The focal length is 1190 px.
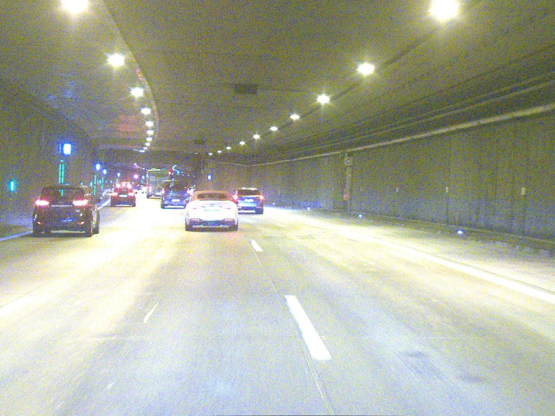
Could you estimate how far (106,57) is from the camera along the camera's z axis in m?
34.6

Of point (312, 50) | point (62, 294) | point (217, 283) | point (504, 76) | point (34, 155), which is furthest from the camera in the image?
point (34, 155)

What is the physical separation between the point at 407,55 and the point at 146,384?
22.6 m

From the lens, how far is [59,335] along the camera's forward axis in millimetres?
12005

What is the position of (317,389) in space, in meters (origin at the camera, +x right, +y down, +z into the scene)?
(0.30, 1.35, 8.89)

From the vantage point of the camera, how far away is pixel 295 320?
13238 mm

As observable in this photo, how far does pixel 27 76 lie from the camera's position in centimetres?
4128

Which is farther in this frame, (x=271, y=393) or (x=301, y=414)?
(x=271, y=393)

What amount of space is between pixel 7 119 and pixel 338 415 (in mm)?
35577

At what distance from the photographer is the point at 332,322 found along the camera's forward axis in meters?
13.2

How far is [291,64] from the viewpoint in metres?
34.2

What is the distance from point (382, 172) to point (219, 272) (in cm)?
4029

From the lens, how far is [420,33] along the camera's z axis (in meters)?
26.1

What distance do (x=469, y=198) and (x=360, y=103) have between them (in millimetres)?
9651

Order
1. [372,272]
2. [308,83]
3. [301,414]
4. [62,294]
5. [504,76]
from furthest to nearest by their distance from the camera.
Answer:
[308,83] > [504,76] > [372,272] > [62,294] > [301,414]

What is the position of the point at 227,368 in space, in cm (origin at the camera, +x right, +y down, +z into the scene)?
(-42, 132, 987)

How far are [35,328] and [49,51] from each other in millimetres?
22006

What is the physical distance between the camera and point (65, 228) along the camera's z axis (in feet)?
116

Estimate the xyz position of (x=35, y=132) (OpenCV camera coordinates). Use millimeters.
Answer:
(-10014, -3100, 49332)

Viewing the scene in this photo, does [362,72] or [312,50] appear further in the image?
[362,72]

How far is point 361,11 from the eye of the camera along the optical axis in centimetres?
2342

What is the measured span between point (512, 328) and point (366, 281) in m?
6.26
